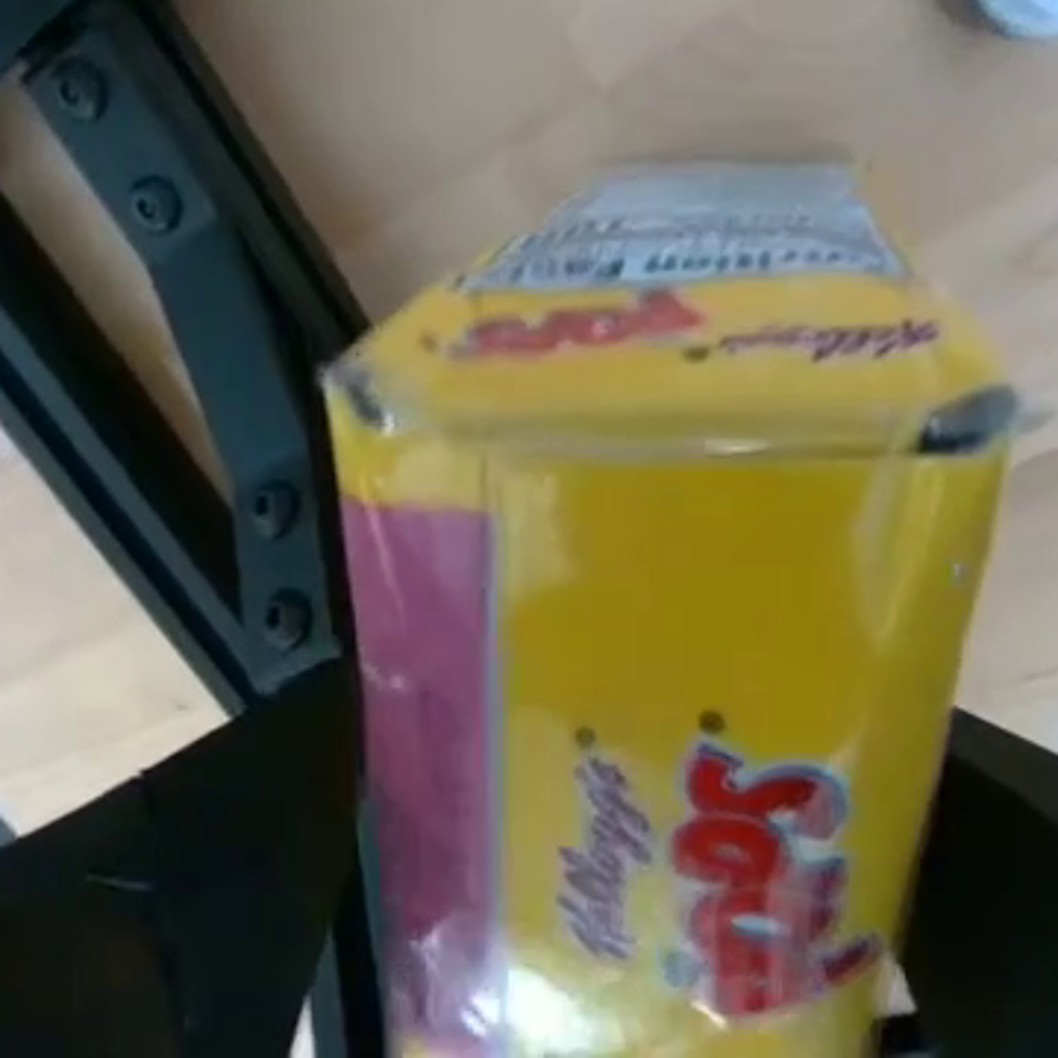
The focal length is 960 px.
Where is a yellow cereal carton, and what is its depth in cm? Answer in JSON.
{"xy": [674, 589], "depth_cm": 5.8}
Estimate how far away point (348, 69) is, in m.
0.164
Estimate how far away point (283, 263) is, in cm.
16.9
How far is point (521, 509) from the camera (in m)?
0.059
